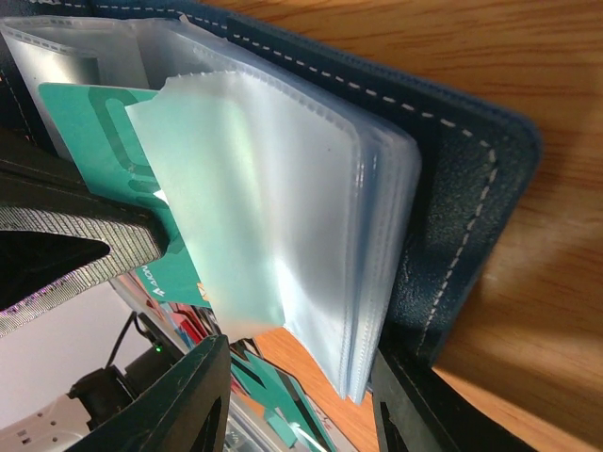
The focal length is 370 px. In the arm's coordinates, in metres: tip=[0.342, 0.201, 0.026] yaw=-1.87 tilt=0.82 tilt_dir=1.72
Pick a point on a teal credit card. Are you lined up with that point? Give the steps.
Teal credit card: pixel (89, 115)
Where the gripper would land if lowered straight down: (322, 334)
Offset right in the image ~ -0.060 m
Offset up in the image ~ 0.049 m
Image right, in the arm's axes = (cos(yaw), sin(yaw)) = (cos(-1.87), sin(-1.87)) = (-0.295, -0.956)
Image up, in the arm's axes = (-sin(yaw), cos(yaw)) = (0.956, -0.295)
Move = offset right * image right + offset up * image up = -0.060 * (-0.295, -0.956) + 0.049 * (0.956, -0.295) = (0.065, 0.043) m
Target = tip + move = (0.342, 0.201) + (0.065, 0.043) = (0.407, 0.244) m
Length of the move = sqrt(0.065**2 + 0.043**2) = 0.078 m
Lined up (within 0.02 m)? 0.078 >= 0.02, so no
